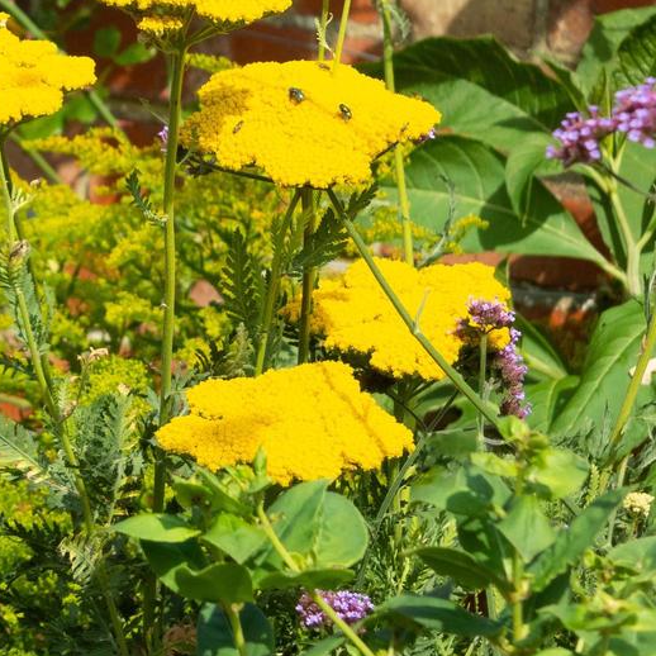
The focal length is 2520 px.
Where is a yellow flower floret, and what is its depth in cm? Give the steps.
Location: (304, 123)
Endpoints: (188, 120), (431, 126)
Size in the image = sqrt((431 - 188)^2 + (126 - 120)^2) = 243 px
Actual size: about 11.1 cm
Depth = focal length * actual size / size in the image = 2520 * 11.1 / 243 = 115.1 cm
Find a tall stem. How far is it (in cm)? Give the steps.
Location: (169, 251)
Endpoints: (161, 509), (184, 34)
Size in the image = sqrt((184 - 161)^2 + (509 - 34)^2) = 476 px
Actual size: about 22.4 cm
Depth = focal length * actual size / size in the image = 2520 * 22.4 / 476 = 118.6 cm
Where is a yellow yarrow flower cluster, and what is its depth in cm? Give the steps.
Location: (288, 424)
Endpoints: (169, 422), (412, 435)
Size in the image = sqrt((412 - 169)^2 + (435 - 422)^2) = 243 px
Actual size: about 10.6 cm
Depth = focal length * actual size / size in the image = 2520 * 10.6 / 243 = 109.9 cm
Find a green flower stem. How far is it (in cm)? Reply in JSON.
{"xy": [43, 364], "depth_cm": 126.4}
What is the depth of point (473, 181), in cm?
175.8
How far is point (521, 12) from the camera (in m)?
1.886
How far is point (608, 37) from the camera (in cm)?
179.7
